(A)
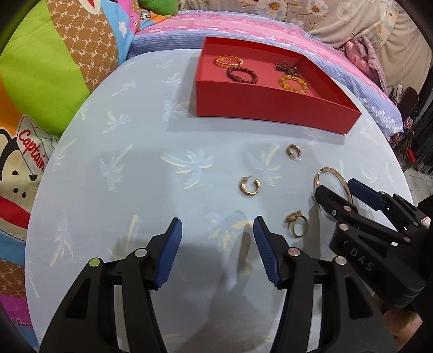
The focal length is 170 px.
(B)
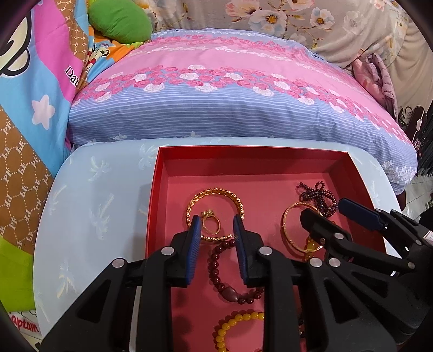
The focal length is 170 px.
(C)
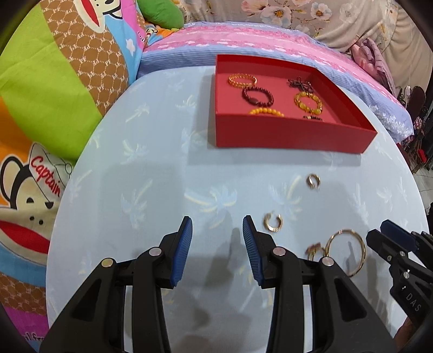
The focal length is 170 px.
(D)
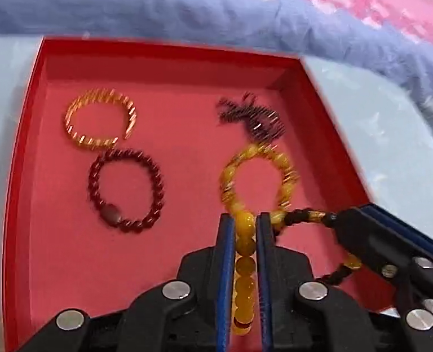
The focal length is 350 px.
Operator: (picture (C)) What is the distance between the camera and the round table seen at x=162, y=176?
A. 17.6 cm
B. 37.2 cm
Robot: A
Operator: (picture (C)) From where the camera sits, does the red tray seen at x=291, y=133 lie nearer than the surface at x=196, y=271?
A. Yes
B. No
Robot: B
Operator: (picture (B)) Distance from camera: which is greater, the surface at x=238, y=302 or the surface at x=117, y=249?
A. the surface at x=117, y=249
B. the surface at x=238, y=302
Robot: A
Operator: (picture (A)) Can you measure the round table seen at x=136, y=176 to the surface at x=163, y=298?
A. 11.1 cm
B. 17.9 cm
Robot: A
